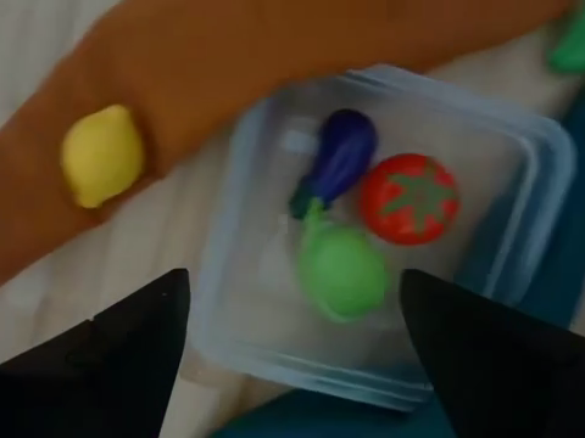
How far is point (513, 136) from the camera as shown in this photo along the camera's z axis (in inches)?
8.77

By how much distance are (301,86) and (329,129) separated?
1.45 inches

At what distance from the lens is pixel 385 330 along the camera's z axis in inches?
11.29

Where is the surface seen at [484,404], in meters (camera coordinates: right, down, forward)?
(0.036, 0.035, 0.076)

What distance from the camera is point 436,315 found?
3.58 inches

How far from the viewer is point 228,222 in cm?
19.8

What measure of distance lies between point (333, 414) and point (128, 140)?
0.195 meters

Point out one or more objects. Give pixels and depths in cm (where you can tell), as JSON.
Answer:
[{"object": "tupperware", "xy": [514, 183]}, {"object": "purple eggplant", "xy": [334, 156], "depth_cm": 23.4}]

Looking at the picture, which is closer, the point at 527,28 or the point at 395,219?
the point at 395,219

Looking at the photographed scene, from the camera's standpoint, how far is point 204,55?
0.193 metres

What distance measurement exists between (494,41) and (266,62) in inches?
5.95

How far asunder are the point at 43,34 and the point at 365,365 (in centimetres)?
30.7

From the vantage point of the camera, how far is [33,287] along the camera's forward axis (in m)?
0.251

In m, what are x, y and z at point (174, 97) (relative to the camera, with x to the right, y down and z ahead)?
(-0.063, -0.065, 0.207)

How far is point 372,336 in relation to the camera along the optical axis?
0.286 m

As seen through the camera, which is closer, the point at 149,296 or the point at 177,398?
the point at 149,296

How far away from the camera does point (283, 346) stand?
0.918 feet

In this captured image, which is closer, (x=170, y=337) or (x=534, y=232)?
(x=170, y=337)
